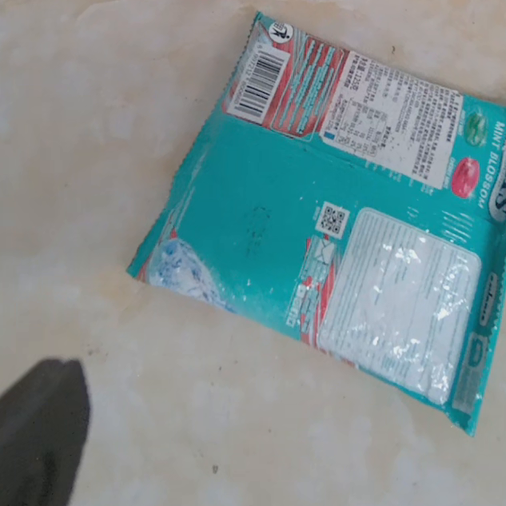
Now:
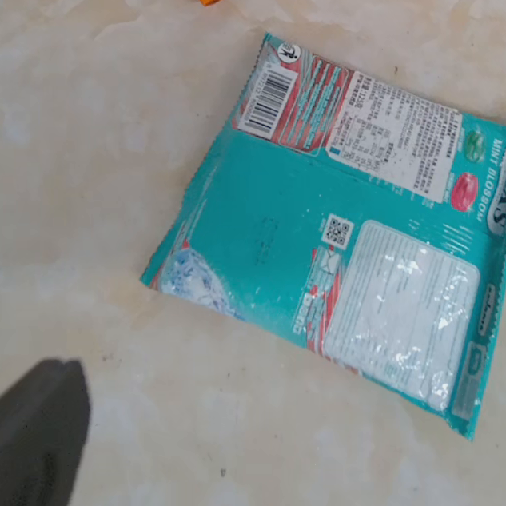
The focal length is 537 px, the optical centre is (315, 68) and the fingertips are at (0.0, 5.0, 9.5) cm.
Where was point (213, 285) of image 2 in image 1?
[202, 277]
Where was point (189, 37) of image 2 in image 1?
[176, 17]
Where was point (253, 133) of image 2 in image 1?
[244, 117]
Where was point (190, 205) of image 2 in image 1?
[178, 193]
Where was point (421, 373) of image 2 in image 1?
[420, 366]
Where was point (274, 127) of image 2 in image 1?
[265, 111]
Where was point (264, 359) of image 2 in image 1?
[257, 351]
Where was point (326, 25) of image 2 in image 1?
[320, 4]
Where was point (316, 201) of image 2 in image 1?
[309, 188]
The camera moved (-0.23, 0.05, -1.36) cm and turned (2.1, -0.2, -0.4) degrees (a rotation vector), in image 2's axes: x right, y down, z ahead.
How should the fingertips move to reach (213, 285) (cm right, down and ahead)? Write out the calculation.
In image 1: (202, 277)
Lens distortion: small
Without the rotation = (202, 277) rotated by (-2.1, 0.2, 0.4) degrees = (201, 299)
Parallax in y = 299 - 285 = 14 px
Pixels from centre = 299 - 68 = 231 px
Depth = (focal length * move down - pixels from centre * move ahead) / parallax = (537 * 0.05 - 231 * (-1.36)) / 14 = (26.85 - (-314.16)) / 14 = 341.01 / 14 = 24.4 cm
Right of the camera: about -4.7 cm
Down from the camera: about 9.2 cm
From the fingertips = (right, down, depth) - fingertips = (-4.7, 9.2, 24.4) - (0.0, 5.0, 9.5) = (-4.7, 4.2, 14.9) cm
Between the fingers? no
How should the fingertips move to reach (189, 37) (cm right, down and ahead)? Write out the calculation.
In image 1: (176, 17)
Lens distortion: small
Without the rotation = (176, 17) rotated by (-2.1, 0.2, 0.4) degrees = (179, 36)
Parallax in x = 179 - 189 = -10 px
Pixels from centre = 179 - 315 = -136 px
Depth = (focal length * move right - pixels from centre * move ahead) / parallax = (537 * (-0.23) - (-136) * (-1.36)) / (-10) = (-123.51 - 184.96) / (-10) = -308.47 / (-10) = 30.8 cm
Right of the camera = (x - centre x) * depth / focal length = (189 - 315) * 30.8 / 537 = -7.2 cm
Down from the camera = (y - centre y) * depth / focal length = (37 - 68) * 30.8 / 537 = -1.8 cm
From the fingertips = (right, down, depth) - fingertips = (-7.2, -1.8, 30.8) - (0.0, 5.0, 9.5) = (-7.2, -6.8, 21.3) cm
Between the fingers? no
